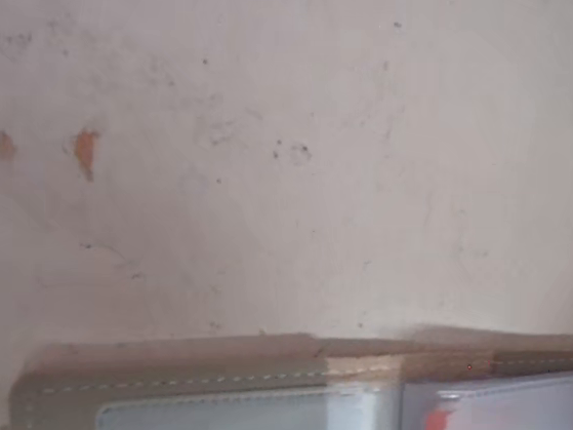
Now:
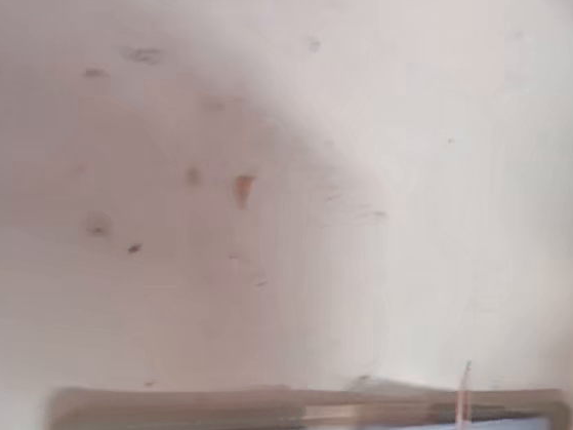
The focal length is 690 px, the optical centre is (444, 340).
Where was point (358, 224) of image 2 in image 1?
[270, 169]
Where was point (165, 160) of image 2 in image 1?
out of view
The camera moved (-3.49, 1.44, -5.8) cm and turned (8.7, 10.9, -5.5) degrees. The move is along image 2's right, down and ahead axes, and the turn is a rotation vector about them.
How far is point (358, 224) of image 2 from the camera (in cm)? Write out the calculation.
Same point in image 1: (270, 169)
Lens distortion: small, but non-square pixels can throw off triangulation
Depth by eye ≈ 19.2 cm
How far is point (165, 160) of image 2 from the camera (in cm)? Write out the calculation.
Same point in image 1: out of view, so can't triangulate
Depth by eye ≈ 16.1 cm
